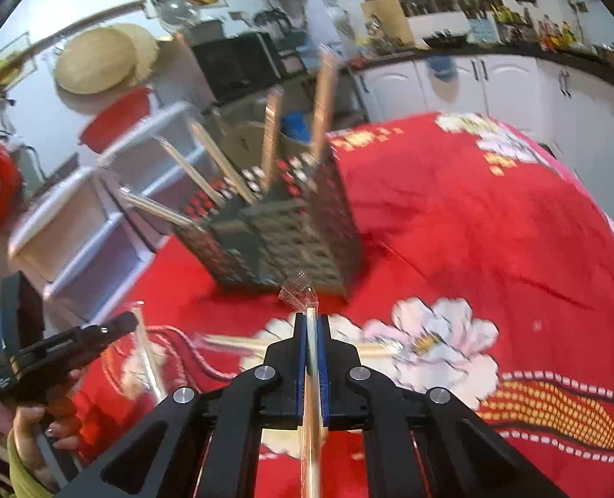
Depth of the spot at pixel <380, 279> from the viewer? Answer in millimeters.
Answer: From where the picture was taken, the spot at pixel <380, 279> is about 229 millimeters away.
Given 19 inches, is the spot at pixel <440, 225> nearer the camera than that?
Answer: yes
